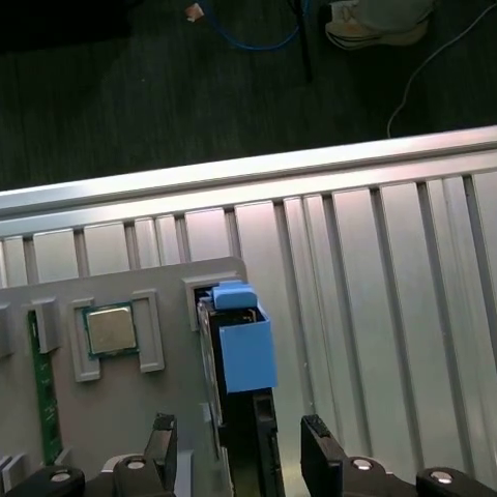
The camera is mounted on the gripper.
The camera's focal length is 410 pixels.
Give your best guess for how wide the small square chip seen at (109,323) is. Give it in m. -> It measures about 0.033 m.
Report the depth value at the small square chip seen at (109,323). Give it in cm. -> Somewhere near 29.4 cm.
